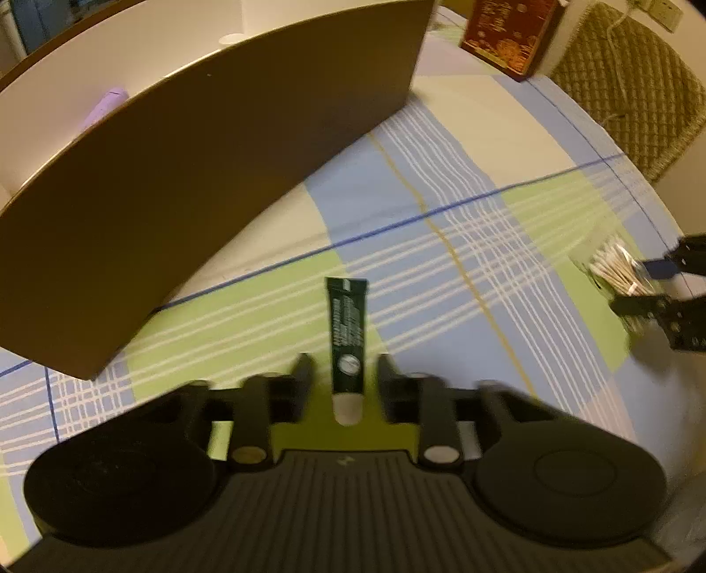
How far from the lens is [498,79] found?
0.33 metres

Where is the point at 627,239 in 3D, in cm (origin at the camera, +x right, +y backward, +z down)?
(28.1, -23.6, -4.2)

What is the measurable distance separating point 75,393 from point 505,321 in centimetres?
26.9

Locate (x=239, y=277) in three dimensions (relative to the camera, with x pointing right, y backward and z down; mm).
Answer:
(-62, -184, -3)

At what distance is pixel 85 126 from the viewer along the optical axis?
0.660 feet

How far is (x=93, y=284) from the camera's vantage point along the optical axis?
0.11 metres

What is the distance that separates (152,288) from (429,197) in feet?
0.61

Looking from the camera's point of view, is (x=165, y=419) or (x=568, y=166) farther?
(x=568, y=166)

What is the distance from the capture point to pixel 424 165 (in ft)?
0.78

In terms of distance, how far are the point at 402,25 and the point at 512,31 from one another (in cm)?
25.4

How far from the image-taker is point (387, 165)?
232 mm

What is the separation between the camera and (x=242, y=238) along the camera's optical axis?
7.66 inches

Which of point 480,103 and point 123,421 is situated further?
point 480,103

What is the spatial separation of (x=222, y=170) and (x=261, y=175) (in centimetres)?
3.2

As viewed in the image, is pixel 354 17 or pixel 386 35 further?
pixel 386 35

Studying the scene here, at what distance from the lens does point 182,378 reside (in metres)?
0.15

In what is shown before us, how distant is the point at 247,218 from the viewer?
7.57 inches

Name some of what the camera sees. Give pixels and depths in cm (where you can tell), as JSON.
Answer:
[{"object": "quilted chair", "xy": [626, 84]}, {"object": "dark green tube", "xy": [347, 329], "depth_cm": 17.5}]
